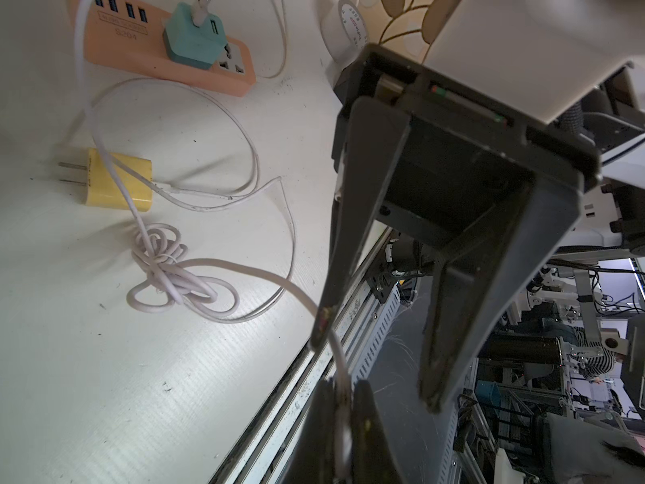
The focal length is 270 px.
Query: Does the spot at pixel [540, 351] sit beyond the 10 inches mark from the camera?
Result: Yes
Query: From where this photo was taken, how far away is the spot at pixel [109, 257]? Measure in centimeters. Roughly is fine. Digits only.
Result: 24
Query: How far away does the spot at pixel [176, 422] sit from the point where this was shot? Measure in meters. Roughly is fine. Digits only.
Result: 0.26
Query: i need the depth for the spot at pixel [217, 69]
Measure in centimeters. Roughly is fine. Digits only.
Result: 30
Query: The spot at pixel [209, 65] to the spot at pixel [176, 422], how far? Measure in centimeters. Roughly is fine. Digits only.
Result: 33
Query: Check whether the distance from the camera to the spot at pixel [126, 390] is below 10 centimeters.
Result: No
